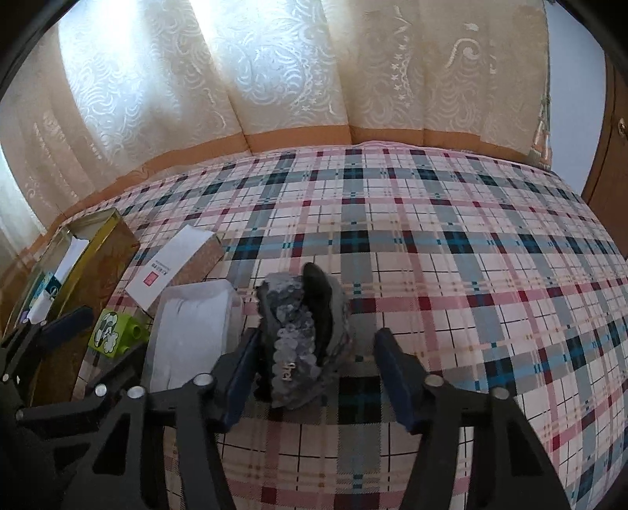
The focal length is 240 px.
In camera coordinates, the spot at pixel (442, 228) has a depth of 7 in.
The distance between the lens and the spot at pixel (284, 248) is 7 in.
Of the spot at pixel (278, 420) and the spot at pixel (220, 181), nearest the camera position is the spot at pixel (278, 420).
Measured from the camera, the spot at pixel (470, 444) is 3 in away.
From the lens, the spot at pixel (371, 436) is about 4 in away.
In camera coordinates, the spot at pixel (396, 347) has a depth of 4 in.
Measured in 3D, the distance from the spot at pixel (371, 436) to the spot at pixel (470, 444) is 2 in.
